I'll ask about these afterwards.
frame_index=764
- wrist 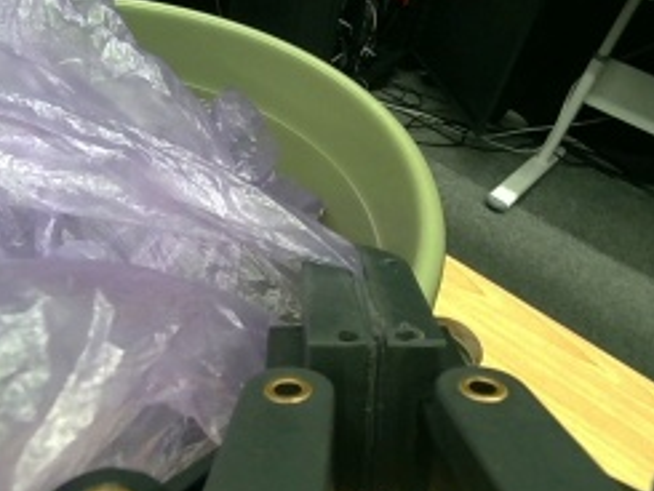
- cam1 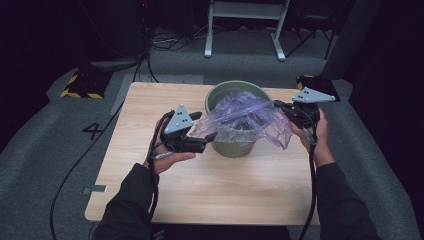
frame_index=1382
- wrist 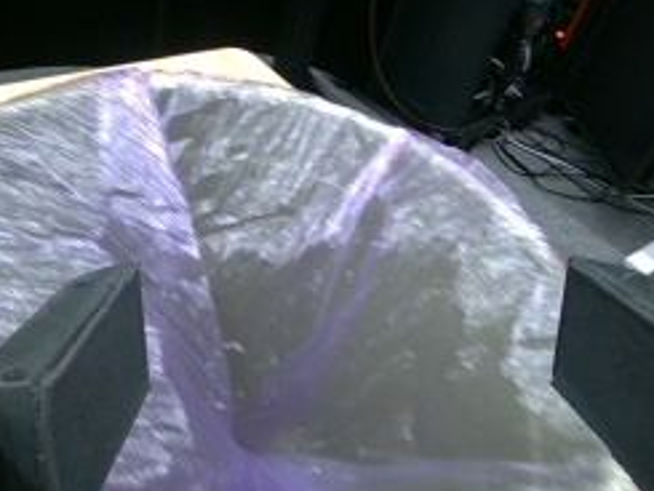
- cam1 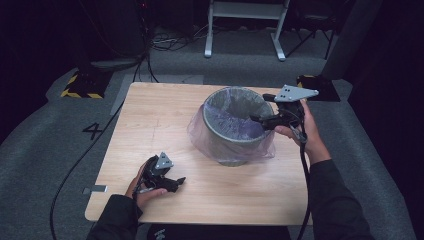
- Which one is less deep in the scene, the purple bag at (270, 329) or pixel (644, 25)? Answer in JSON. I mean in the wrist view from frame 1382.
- {"result": "purple bag at (270, 329)"}
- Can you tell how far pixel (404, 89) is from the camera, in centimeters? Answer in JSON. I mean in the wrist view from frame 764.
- {"result_cm": 209}
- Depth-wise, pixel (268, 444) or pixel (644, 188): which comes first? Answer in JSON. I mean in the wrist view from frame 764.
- {"result": "pixel (268, 444)"}
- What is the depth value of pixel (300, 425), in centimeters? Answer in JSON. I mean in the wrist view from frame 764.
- {"result_cm": 6}
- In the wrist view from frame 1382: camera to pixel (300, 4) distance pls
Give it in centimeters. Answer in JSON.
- {"result_cm": 152}
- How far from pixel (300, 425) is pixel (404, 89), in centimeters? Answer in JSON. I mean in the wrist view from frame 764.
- {"result_cm": 212}
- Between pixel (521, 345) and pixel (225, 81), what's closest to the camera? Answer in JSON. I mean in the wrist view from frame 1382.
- {"result": "pixel (521, 345)"}
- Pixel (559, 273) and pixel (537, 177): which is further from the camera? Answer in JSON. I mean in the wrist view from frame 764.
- {"result": "pixel (537, 177)"}
